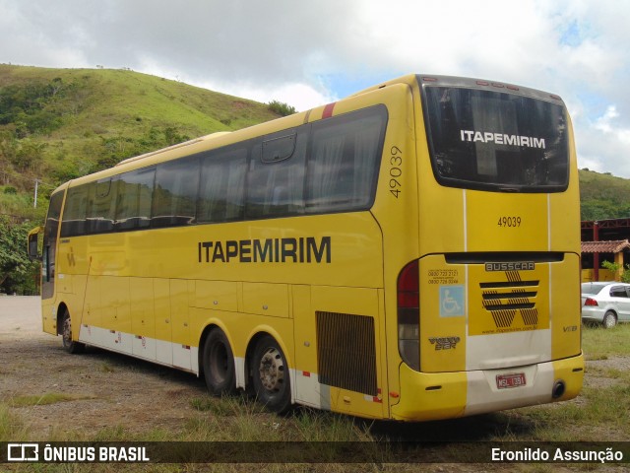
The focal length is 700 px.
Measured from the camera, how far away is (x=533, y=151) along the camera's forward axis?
723 cm

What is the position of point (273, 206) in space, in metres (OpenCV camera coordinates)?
(-0.49, -0.35, 8.27)

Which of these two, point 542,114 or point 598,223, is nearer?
point 542,114

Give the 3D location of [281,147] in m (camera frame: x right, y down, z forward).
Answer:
(-0.40, -1.05, 8.33)

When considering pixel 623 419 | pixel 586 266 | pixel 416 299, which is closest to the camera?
pixel 416 299

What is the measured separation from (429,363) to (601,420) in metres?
2.73

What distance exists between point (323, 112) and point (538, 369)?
138 inches

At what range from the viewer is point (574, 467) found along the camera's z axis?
616 cm

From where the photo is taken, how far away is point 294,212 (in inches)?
309

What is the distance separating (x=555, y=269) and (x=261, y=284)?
11.0 ft

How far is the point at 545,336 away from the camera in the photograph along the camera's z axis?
7.14 metres

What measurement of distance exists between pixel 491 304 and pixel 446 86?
215 cm

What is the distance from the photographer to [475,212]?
668cm

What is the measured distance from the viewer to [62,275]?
1510 centimetres

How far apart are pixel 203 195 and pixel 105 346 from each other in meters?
4.84

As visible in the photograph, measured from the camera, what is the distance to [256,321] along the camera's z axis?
8.57 meters

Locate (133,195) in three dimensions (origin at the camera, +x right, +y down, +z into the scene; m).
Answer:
(-3.08, -0.69, 11.93)

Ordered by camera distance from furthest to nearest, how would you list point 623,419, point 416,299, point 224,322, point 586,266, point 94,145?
point 94,145 > point 586,266 > point 224,322 > point 623,419 > point 416,299

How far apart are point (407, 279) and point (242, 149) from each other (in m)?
3.57

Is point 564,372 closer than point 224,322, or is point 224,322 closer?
point 564,372

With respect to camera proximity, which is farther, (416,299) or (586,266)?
(586,266)

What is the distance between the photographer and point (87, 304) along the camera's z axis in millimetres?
13930

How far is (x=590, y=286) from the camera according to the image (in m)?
20.8
